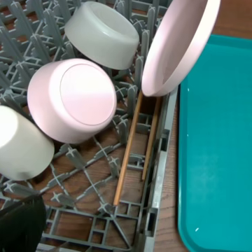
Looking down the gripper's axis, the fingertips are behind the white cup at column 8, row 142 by 13.7cm.
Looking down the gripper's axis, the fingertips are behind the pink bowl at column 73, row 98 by 19.3cm.
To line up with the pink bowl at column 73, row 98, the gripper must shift left.
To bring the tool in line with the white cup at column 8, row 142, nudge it left.
